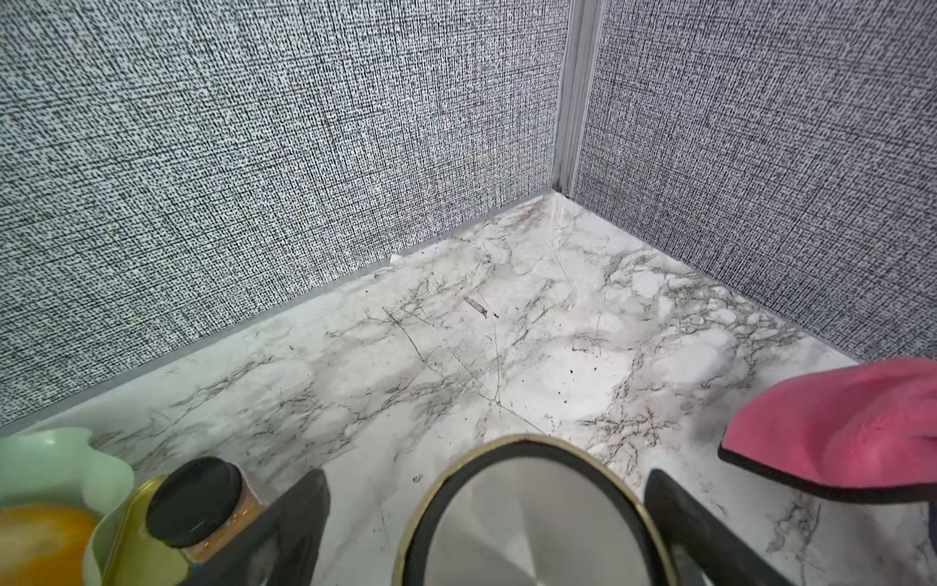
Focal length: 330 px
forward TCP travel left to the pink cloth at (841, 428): 8.6 cm
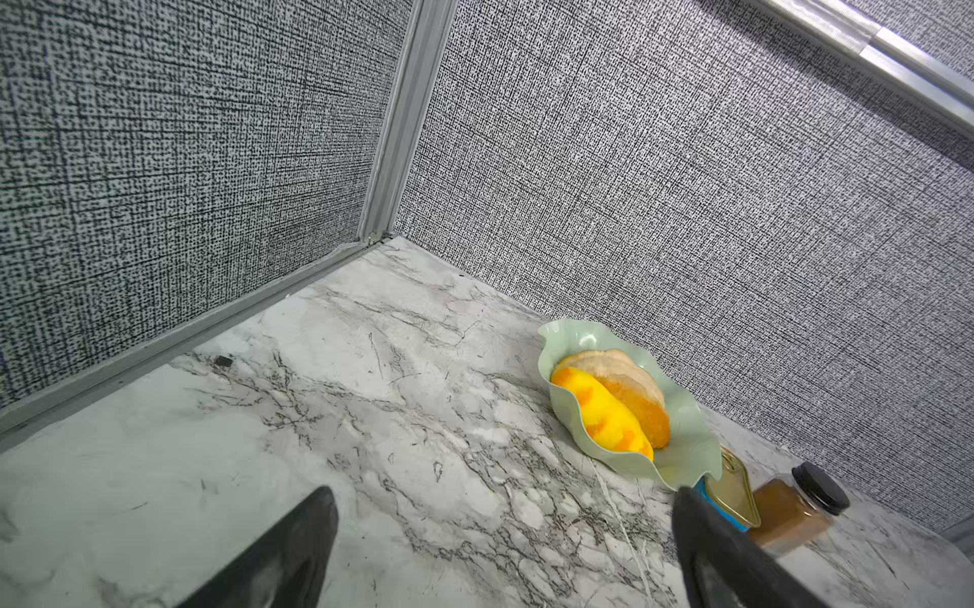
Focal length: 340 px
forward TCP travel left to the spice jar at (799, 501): 14.2 cm
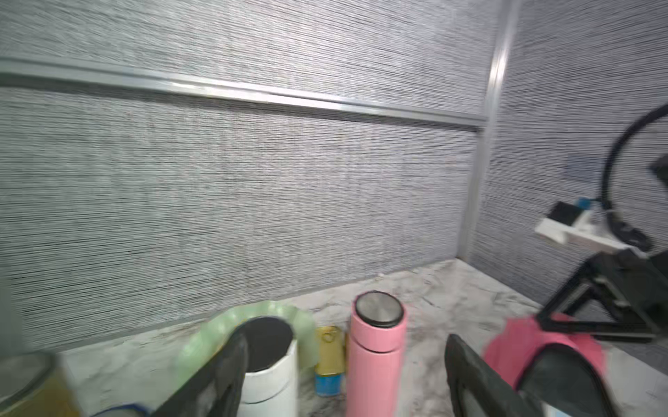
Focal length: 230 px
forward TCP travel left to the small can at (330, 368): 17.0 cm
